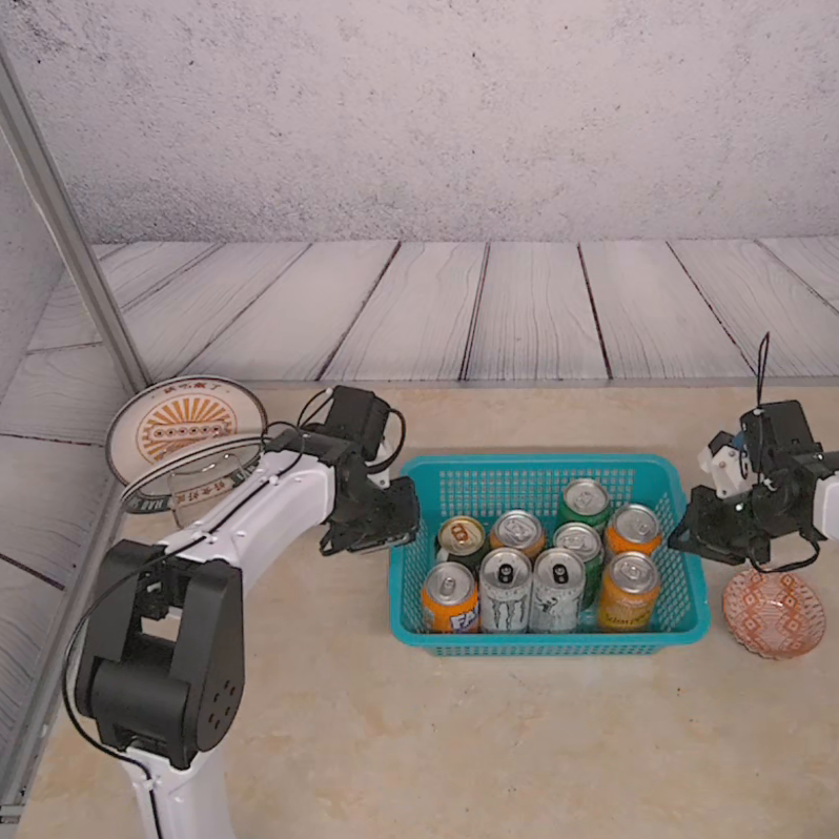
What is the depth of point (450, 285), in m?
1.12
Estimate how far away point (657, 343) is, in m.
1.21
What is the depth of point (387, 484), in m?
0.88
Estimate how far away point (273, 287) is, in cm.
113.8
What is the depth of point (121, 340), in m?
1.18
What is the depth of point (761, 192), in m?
1.02
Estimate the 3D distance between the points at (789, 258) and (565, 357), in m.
0.35
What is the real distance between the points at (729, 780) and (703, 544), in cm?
25.9
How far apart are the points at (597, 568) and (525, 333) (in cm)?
42.7
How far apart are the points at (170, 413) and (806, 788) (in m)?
0.84
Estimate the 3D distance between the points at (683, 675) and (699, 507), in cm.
21.4
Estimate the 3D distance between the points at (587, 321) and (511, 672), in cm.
52.9
